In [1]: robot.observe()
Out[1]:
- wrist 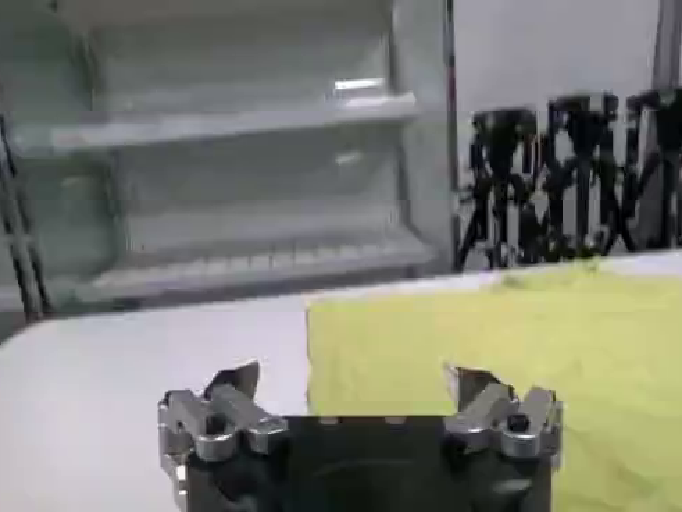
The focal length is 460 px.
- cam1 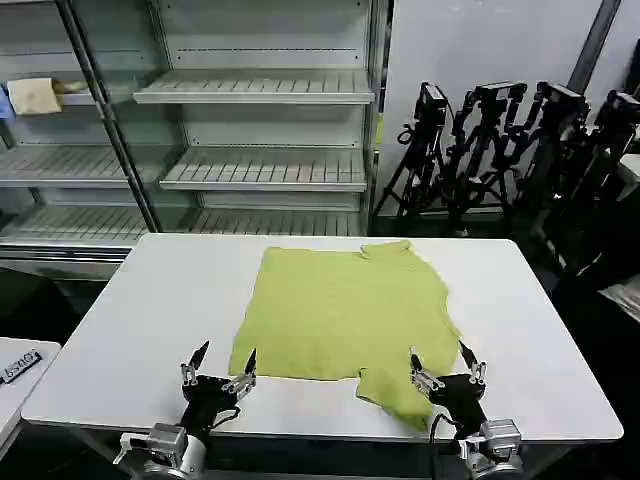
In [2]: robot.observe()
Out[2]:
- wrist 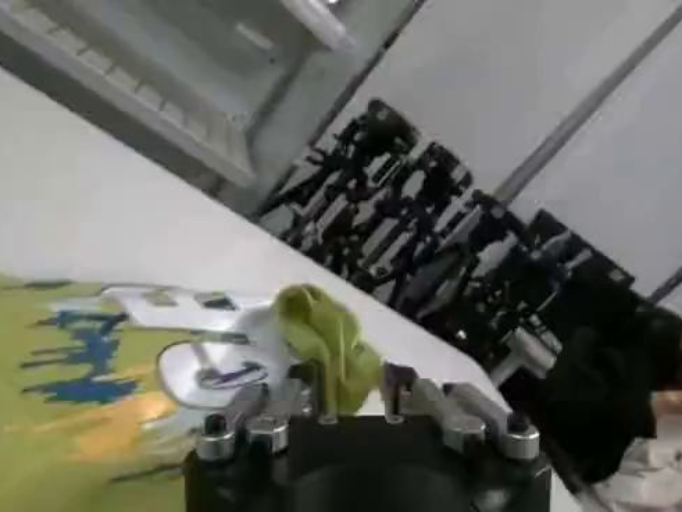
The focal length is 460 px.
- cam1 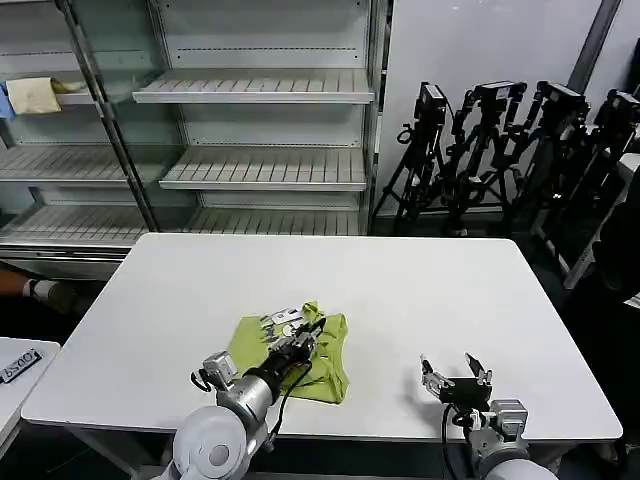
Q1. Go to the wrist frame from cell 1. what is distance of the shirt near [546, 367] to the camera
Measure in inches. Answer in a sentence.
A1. The range from the camera to the shirt near [546, 367] is 16.6 inches.

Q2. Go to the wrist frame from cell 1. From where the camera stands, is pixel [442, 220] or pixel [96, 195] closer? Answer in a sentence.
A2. Looking at pixel [442, 220] and pixel [96, 195], what sits nearer the lens is pixel [442, 220].

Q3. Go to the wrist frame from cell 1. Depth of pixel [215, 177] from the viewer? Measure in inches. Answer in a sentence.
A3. Pixel [215, 177] appears at a camera distance of 56.1 inches.

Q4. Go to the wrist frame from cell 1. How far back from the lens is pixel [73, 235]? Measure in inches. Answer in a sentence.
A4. The distance from the camera to pixel [73, 235] is 45.0 inches.

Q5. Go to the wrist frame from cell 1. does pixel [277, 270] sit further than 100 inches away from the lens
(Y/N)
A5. N

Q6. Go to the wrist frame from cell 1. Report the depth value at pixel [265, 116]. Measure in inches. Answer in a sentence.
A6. The image puts pixel [265, 116] at a depth of 41.9 inches.

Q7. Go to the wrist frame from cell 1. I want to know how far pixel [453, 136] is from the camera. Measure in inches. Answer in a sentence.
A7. Pixel [453, 136] lies at roughly 40.3 inches from the camera.

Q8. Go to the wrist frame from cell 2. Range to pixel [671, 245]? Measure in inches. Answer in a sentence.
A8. Measured from the camera, pixel [671, 245] is 96.1 inches away.

